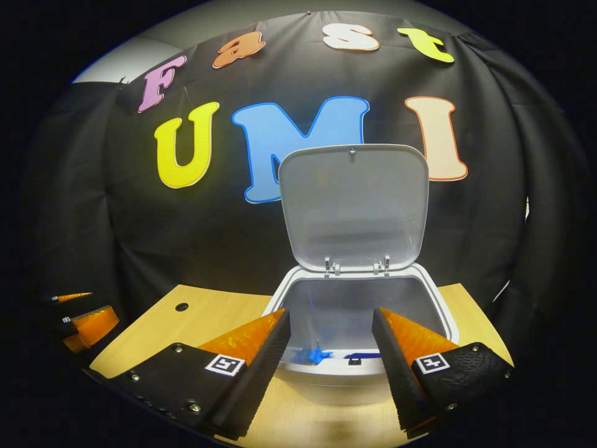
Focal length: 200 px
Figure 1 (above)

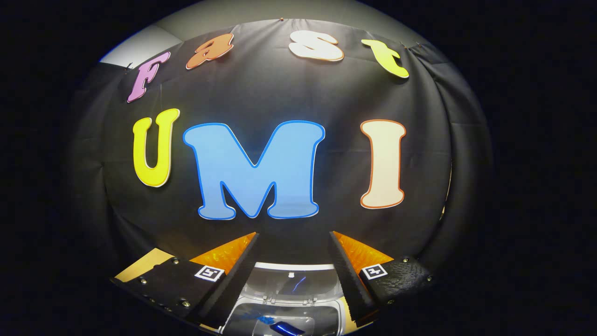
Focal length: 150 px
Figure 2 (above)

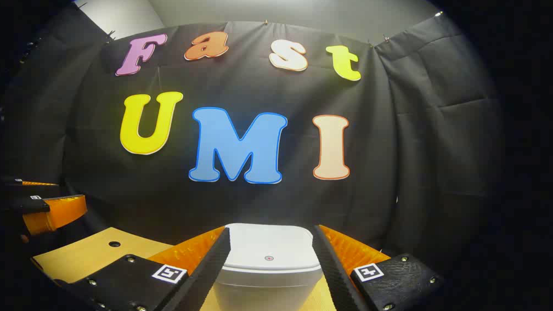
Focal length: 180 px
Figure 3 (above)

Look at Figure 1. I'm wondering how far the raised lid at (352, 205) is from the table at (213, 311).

585 millimetres

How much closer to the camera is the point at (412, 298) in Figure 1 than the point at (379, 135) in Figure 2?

137 millimetres

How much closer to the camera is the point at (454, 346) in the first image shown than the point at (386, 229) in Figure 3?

671 millimetres

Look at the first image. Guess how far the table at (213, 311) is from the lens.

556 millimetres

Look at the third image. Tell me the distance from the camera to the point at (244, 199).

633 millimetres

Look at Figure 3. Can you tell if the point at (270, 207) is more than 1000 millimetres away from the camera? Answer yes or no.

no

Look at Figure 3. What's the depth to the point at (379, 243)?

730 millimetres

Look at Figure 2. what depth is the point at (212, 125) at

340 millimetres

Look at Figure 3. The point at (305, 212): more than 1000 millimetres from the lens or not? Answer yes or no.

no

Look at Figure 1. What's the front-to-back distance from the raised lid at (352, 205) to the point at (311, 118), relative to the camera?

206 millimetres

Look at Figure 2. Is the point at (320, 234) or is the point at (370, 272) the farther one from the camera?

the point at (320, 234)

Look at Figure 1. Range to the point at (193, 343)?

406 millimetres

